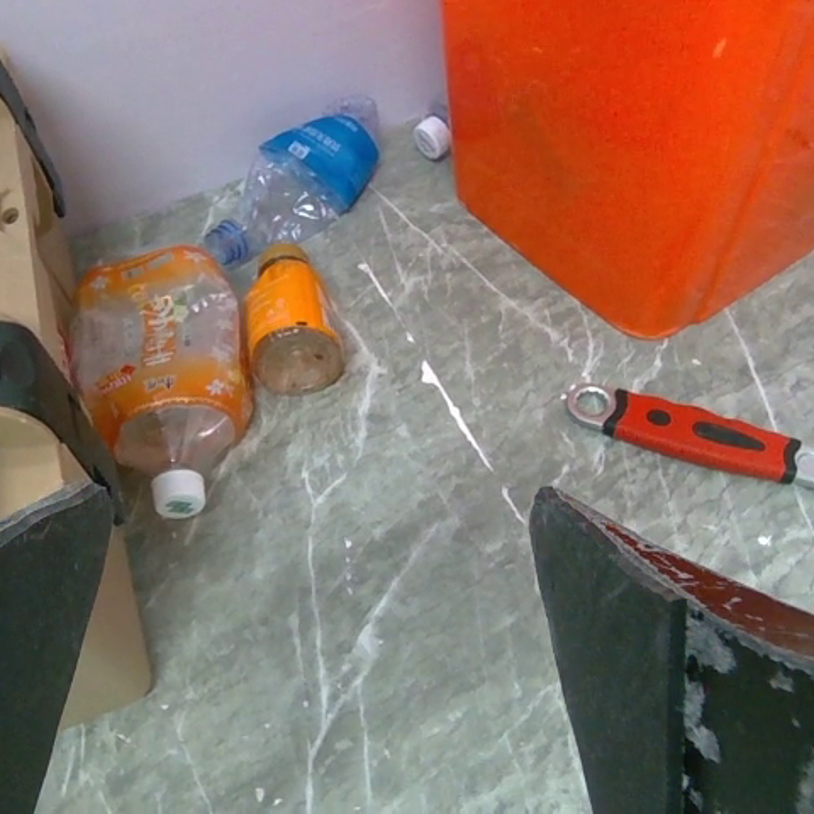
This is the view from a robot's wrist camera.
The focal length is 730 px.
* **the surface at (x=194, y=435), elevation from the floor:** 0.05 metres
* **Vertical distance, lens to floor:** 0.40 metres
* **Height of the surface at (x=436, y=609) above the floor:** 0.00 metres
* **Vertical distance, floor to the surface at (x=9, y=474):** 0.19 metres
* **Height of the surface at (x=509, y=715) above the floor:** 0.00 metres
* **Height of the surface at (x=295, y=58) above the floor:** 0.09 metres
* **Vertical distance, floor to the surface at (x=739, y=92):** 0.19 metres
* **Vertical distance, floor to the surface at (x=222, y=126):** 0.05 metres
